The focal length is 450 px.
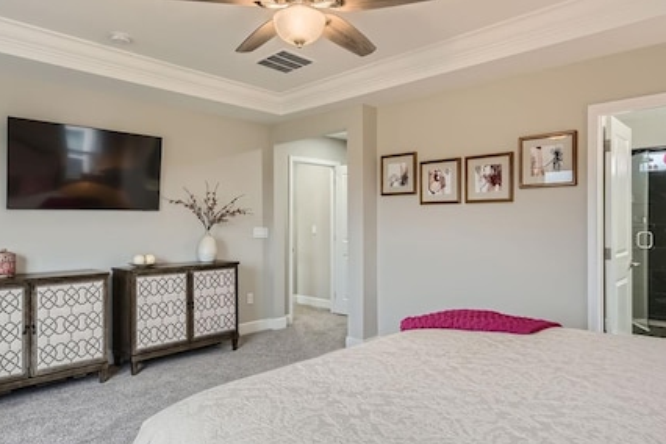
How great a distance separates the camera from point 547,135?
3.49 meters

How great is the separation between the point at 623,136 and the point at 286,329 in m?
3.84

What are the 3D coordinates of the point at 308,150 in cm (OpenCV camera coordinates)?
(-33, -95, 605)

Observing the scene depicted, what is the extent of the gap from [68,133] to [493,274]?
3684 mm

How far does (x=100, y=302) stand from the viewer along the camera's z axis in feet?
11.7

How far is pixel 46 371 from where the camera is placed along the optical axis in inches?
127

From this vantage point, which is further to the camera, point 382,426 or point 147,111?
point 147,111

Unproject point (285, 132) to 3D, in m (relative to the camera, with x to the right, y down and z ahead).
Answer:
(-0.56, -1.04, 5.21)

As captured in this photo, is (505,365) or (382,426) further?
(505,365)

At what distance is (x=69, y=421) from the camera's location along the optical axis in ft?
9.23

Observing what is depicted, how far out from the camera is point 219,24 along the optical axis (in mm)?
3024

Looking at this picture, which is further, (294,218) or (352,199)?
(294,218)

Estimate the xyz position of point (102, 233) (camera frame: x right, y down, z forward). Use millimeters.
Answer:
(-2078, 105, 4002)

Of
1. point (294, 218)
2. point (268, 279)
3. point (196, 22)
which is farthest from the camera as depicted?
point (294, 218)

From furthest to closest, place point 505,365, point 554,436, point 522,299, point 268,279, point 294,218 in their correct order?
1. point 294,218
2. point 268,279
3. point 522,299
4. point 505,365
5. point 554,436

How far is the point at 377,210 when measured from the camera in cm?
461

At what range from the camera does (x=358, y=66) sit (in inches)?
154

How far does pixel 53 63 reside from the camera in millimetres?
3263

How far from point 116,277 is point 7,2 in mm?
2216

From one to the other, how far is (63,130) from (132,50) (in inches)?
34.2

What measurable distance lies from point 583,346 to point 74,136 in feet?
12.6

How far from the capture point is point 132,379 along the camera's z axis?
142 inches

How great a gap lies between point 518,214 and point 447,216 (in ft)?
2.03
